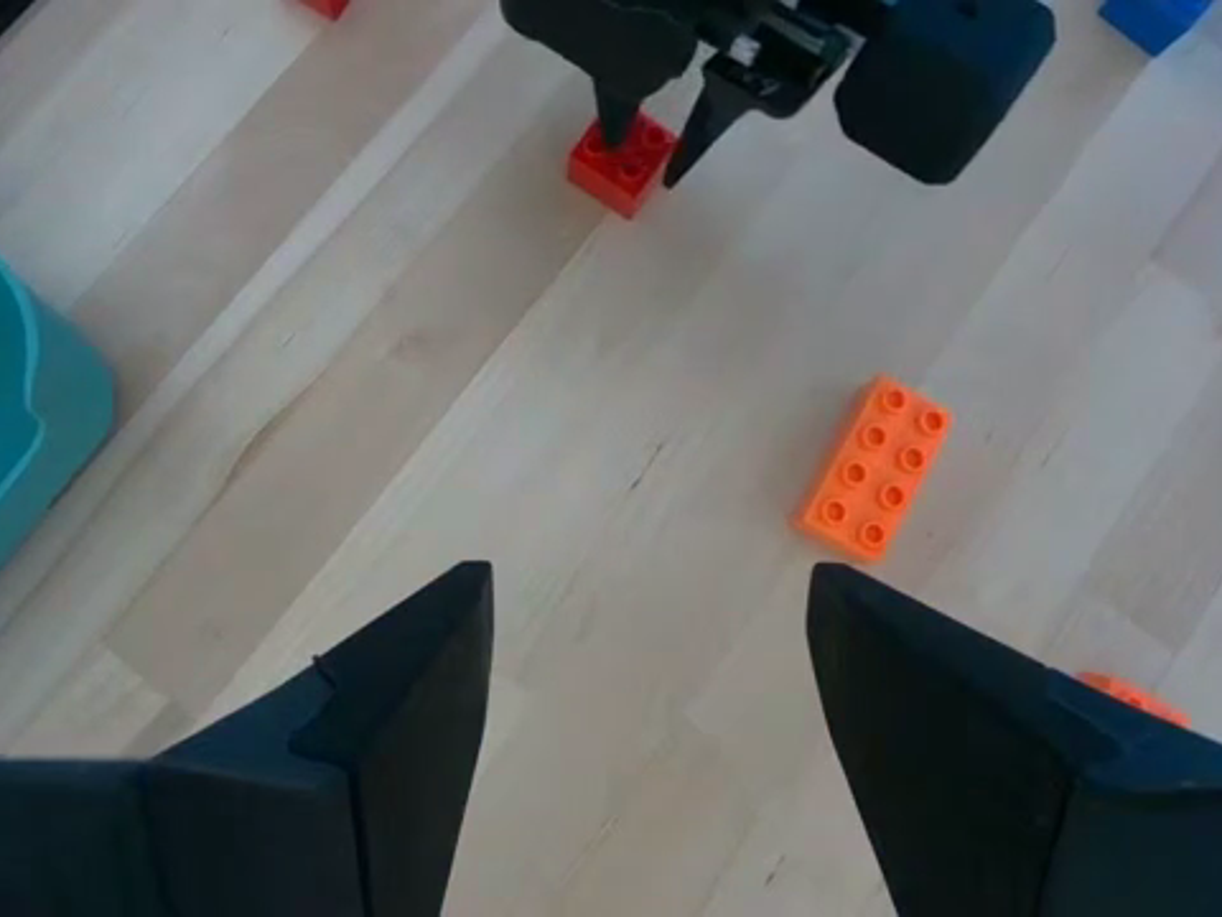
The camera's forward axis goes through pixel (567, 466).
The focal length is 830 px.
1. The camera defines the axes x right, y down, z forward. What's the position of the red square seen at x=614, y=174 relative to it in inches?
0.7, -4.5, 12.6
